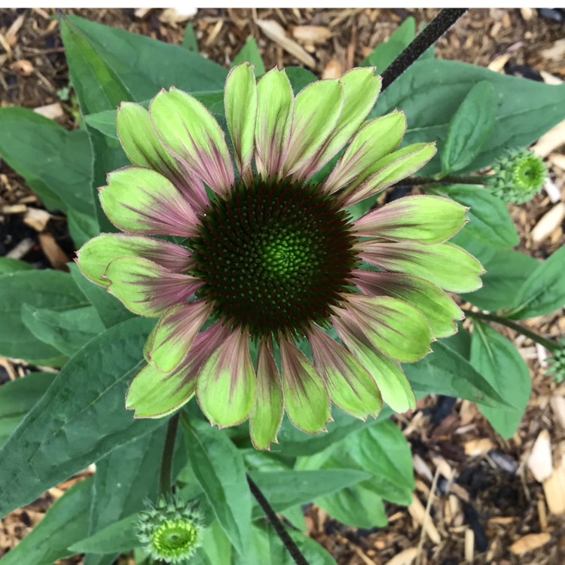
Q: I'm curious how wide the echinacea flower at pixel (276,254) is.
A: 8.2 cm
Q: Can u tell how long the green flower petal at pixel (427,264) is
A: 2.5 cm
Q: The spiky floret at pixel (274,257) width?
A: 3.5 cm
